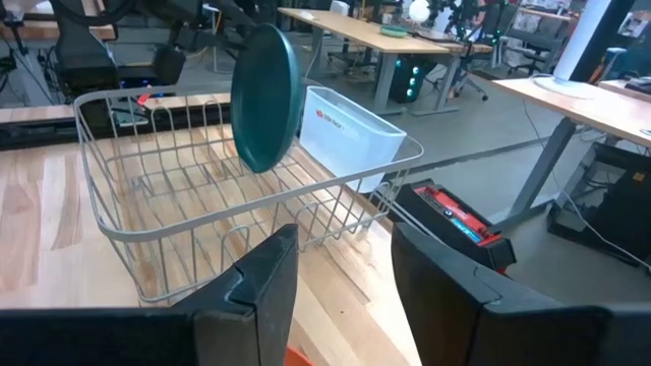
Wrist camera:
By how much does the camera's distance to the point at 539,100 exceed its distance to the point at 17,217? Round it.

by 1.03m

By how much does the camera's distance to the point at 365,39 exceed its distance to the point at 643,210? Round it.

by 1.01m

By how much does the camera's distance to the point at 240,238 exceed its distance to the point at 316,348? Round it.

by 0.11m

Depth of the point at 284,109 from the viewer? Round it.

About 0.43m from the camera.

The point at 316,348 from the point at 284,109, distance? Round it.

Best guess: 0.28m.

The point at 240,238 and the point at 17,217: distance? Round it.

My estimate is 0.29m.

